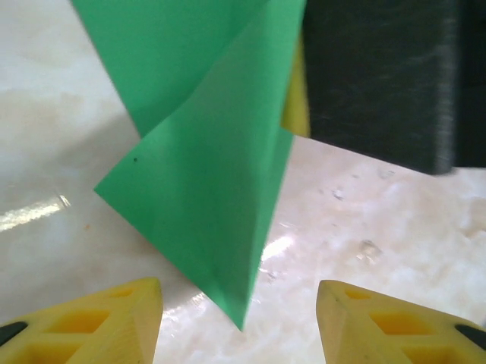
(1) the point at 407,291 or the point at 272,288 nearer to camera
Solution: The point at 272,288
(2) Pick the farther one: the point at 203,86 or the table near 395,227.
Solution: The table near 395,227
(3) Has the point at 40,82 got more than 0.07 metres of space between it and the camera? Answer yes or no.
Solution: Yes
(4) How far from the point at 407,291 is the table near 395,227?
Solution: 0.042 metres
(5) What's the 3D distance the point at 272,288 to the point at 403,192?
Solution: 0.103 metres
(6) Who's closer to the camera, the point at 403,192 or the point at 439,104?
Solution: The point at 439,104
(7) What depth does the camera see the point at 39,167 at?
Solution: 0.106 metres
(8) For the log: distance between the point at 40,82 and the point at 39,167?
Solution: 0.030 metres
